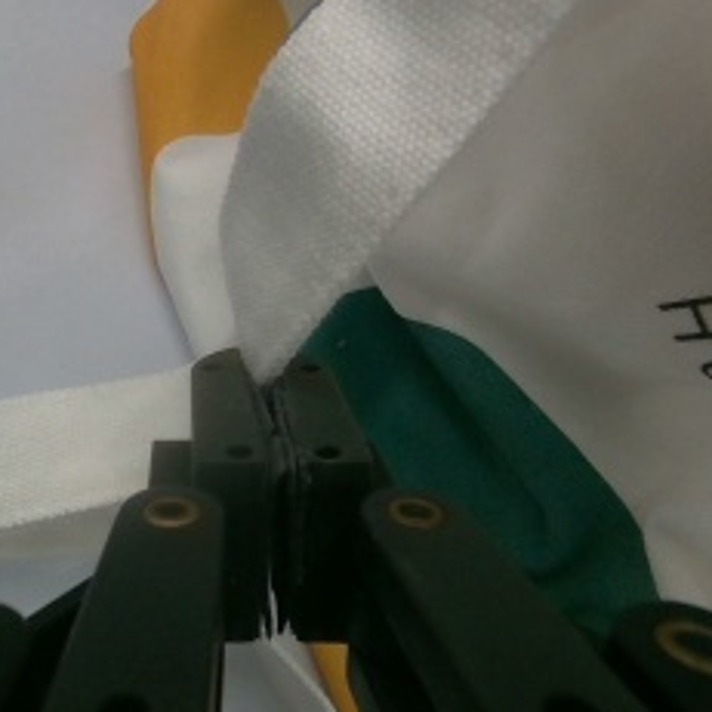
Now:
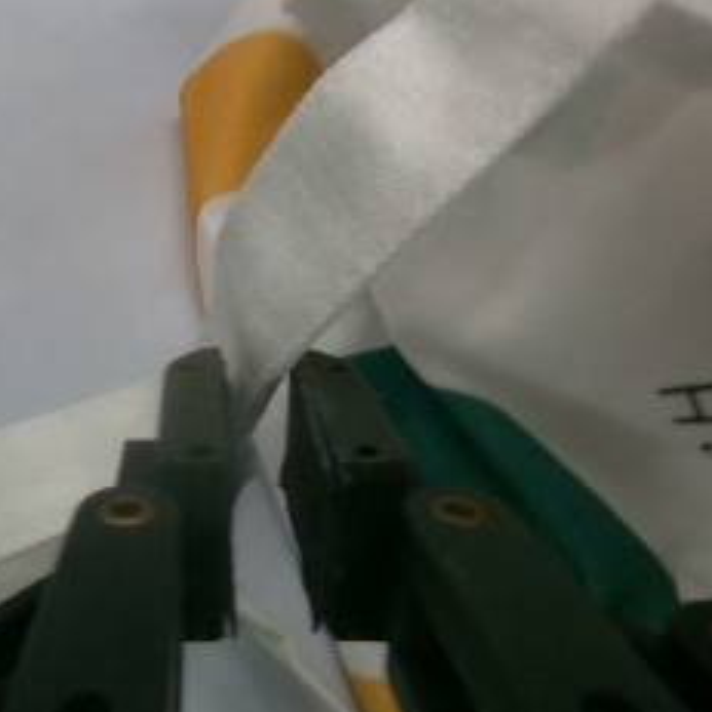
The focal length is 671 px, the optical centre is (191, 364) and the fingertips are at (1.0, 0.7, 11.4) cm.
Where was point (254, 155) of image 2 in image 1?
[208, 100]
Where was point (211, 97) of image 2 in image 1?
[161, 40]
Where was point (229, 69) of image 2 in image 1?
[180, 7]
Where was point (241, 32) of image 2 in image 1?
out of view
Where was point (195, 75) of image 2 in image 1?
[145, 18]
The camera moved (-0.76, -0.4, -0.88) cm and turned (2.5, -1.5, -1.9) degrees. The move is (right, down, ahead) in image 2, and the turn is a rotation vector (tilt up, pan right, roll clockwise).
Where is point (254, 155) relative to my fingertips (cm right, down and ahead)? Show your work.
Match in image 1: (208, 100)
Lens distortion: small
Without the rotation = (208, 100) rotated by (-2.5, 1.5, 1.9) degrees = (233, 134)
Shift in x = 233 − 254 = -21 px
Pixels from centre = 233 − 191 = 42 px
Depth = (focal length × move right − pixels from centre × move ahead) ÷ shift = (671 × (-0.76) − 42 × (-0.88)) ÷ (-21) = (-509.96 − (-36.96)) ÷ (-21) = -473 ÷ (-21) = 22.5 cm
Right of the camera = (x − centre x) × depth ÷ focal length = (254 − 191) × 22.5 ÷ 671 = 2.1 cm
Down from the camera = (y − centre y) × depth ÷ focal length = (155 − 364) × 22.5 ÷ 671 = -7.0 cm
Offset = (right, down, depth) − fingertips = (2.1, -7.0, 22.5) − (1.0, 0.7, 11.4) = (1.1, -7.7, 11.1) cm
Would closing now pinch that exact spot? no
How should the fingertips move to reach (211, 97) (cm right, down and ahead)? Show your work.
Match in image 1: (161, 40)
Lens distortion: small
Without the rotation = (161, 40) rotated by (-2.5, 1.5, 1.9) degrees = (189, 75)
Shift in x = 189 − 211 = -22 px
Pixels from centre = 189 − 191 = -2 px
Depth = (focal length × move right − pixels from centre × move ahead) ÷ shift = (671 × (-0.76) − (-2) × (-0.88)) ÷ (-22) = (-509.96 − 1.76) ÷ (-22) = -511.72 ÷ (-22) = 23.3 cm
Right of the camera = (x − centre x) × depth ÷ focal length = (211 − 191) × 23.3 ÷ 671 = 0.7 cm
Down from the camera = (y − centre y) × depth ÷ focal length = (97 − 364) × 23.3 ÷ 671 = -9.3 cm
Offset = (right, down, depth) − fingertips = (0.7, -9.3, 23.3) − (1.0, 0.7, 11.4) = (-0.3, -10.0, 11.9) cm
Would closing now pinch that exact spot? no
